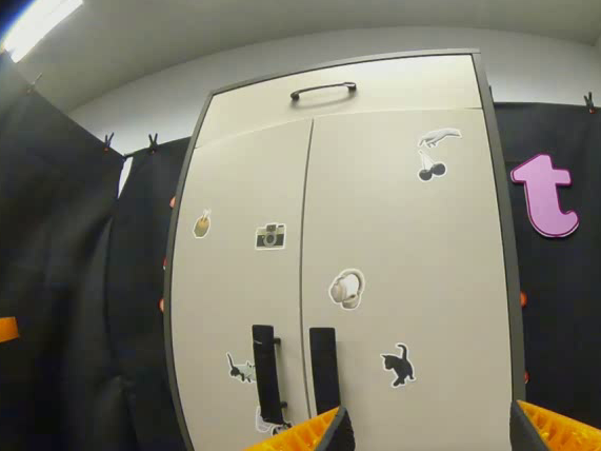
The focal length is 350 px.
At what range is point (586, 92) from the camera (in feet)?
3.904

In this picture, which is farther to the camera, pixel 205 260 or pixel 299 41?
pixel 299 41

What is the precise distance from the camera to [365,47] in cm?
174.5

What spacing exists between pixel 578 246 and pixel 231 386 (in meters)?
0.906

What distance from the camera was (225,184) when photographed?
0.580m

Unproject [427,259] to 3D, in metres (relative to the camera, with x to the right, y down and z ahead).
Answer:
(0.156, 0.048, 0.392)

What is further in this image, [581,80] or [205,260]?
[581,80]

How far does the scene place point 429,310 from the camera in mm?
370

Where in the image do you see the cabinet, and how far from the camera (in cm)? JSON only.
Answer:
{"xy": [349, 305], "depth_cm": 41.1}

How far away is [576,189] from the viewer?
72.0 cm

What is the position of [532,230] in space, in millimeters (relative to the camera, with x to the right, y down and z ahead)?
(608, 7, 738)

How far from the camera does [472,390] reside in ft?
1.046

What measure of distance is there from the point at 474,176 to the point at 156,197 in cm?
112.0

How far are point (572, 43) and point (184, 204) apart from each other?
92.47 inches

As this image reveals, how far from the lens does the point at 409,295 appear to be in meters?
0.385

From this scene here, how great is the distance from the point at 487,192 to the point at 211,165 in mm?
481

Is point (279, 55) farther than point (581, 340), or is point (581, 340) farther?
point (279, 55)

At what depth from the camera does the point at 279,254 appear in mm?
484
